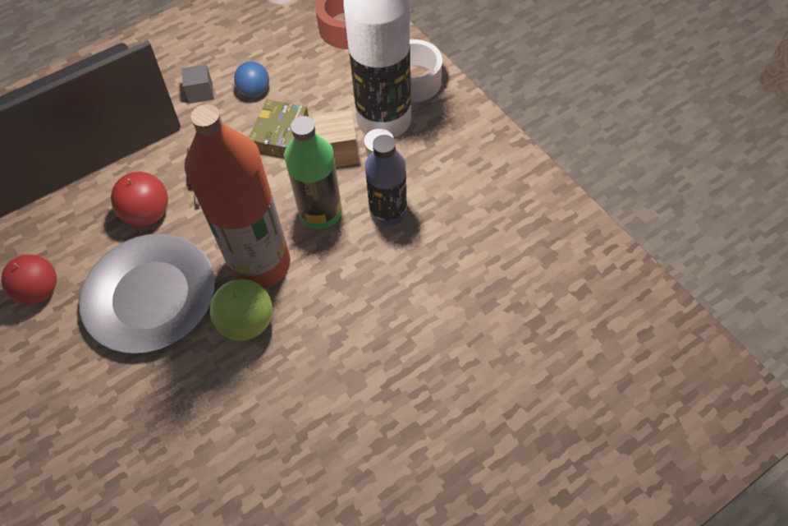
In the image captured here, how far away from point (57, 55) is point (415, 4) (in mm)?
1156

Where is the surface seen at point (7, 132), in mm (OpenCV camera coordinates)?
(-508, -171, 961)

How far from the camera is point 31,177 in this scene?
1063 millimetres

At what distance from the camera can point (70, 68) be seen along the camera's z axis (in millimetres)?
1237

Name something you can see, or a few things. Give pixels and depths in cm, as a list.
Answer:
- cube (338, 135): 108.6 cm
- box (276, 126): 113.7 cm

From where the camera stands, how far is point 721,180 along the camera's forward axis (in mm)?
1998

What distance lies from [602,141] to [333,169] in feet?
4.259

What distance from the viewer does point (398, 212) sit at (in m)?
1.051

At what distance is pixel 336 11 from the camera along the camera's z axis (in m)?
1.292

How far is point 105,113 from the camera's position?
1.040 metres

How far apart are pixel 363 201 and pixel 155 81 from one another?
0.342 meters

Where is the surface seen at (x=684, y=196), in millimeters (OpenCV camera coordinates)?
(786, -178, 1974)

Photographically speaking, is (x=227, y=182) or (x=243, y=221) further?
(x=243, y=221)

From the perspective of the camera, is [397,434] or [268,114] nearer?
[397,434]

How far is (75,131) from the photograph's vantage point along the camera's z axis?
1.035 metres

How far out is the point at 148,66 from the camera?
1009 mm

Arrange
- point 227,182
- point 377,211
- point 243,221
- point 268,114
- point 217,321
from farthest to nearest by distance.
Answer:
point 268,114, point 377,211, point 217,321, point 243,221, point 227,182

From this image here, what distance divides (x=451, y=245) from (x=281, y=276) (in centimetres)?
24.6
